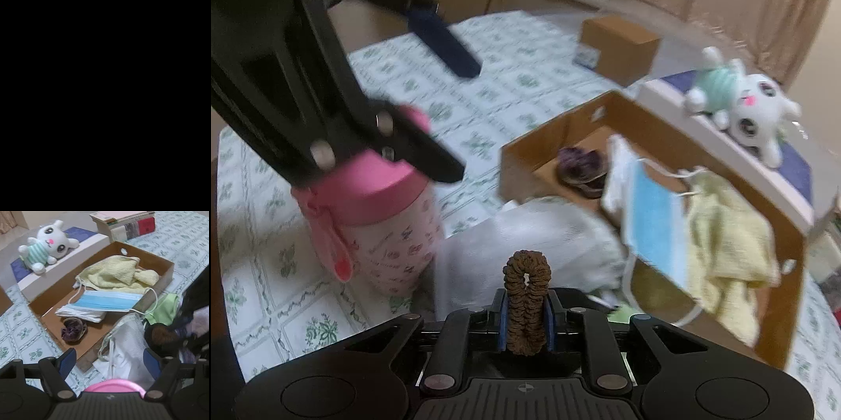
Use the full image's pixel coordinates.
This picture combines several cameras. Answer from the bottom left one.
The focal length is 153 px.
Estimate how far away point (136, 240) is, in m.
0.56
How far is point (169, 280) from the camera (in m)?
0.38
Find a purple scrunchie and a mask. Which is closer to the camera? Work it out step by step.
Purple scrunchie: pixel (73, 329), depth ≈ 32.1 cm
Mask: pixel (104, 302), depth ≈ 36.8 cm
Compare the depths: 32.1 < 36.8
Closer: purple scrunchie
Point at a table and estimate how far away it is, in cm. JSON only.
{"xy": [192, 251], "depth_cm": 47.0}
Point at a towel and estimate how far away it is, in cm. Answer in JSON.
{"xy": [118, 274], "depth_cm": 37.3}
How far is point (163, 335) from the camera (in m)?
0.20
